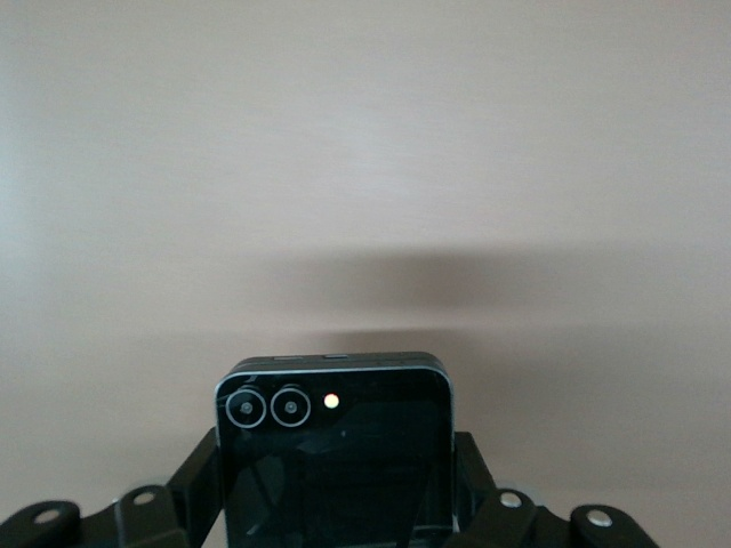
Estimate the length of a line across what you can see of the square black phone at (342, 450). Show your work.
True span ≈ 7.1 cm
Endpoints: (219, 450), (454, 450)
Span in the image = 454 − 219 = 235 px
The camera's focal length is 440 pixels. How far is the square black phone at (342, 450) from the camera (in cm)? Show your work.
Depth = focal length × true span ÷ span in the image = 440 × 7.1 ÷ 235 = 13.3 cm
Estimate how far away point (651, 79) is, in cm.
20.1
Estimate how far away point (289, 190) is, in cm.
22.2
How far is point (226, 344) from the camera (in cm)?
23.6
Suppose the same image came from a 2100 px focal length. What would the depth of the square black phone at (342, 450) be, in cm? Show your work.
Depth = focal length × true span ÷ span in the image = 2100 × 7.1 ÷ 235 = 63.4 cm
